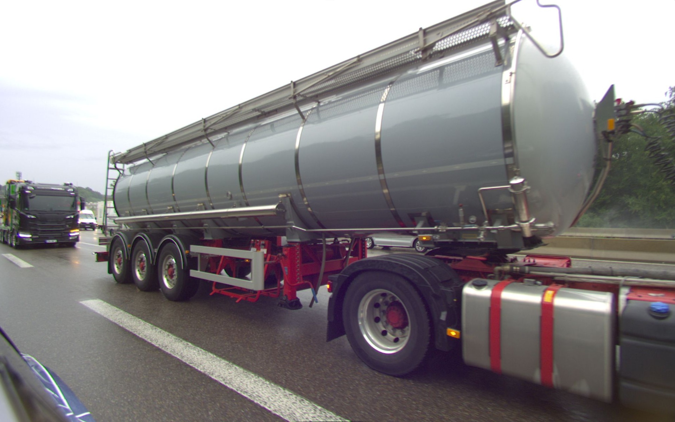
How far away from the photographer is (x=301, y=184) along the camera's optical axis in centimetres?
446

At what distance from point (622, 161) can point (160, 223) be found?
781 cm

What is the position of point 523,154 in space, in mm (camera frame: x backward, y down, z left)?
(-2886, -442, -1574)

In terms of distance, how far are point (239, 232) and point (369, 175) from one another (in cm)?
330

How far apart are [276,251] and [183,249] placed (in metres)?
1.82

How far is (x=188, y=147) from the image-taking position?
714 centimetres

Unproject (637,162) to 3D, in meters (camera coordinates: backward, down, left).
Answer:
(-3.05, -0.40, -2.65)

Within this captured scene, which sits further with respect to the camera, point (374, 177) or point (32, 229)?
point (32, 229)

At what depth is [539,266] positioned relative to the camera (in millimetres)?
3579

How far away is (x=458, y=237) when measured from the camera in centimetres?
347

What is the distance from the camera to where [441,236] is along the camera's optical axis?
360 cm

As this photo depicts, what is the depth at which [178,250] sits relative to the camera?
19.6 ft

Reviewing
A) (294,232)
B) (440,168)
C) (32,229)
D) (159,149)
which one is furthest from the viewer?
(32,229)

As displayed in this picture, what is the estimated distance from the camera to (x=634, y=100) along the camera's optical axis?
2839 mm

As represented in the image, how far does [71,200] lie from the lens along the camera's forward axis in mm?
19113

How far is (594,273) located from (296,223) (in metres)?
3.35

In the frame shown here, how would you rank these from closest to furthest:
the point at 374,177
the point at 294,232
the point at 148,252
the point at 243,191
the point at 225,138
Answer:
the point at 374,177, the point at 294,232, the point at 243,191, the point at 225,138, the point at 148,252

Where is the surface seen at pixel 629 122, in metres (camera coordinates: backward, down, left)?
(-3.10, -0.75, -2.63)

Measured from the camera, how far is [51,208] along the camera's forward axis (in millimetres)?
19099

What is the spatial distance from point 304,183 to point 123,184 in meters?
6.32

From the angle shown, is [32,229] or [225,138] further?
[32,229]

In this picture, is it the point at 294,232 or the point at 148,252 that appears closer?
the point at 294,232

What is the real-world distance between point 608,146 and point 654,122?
0.43 metres
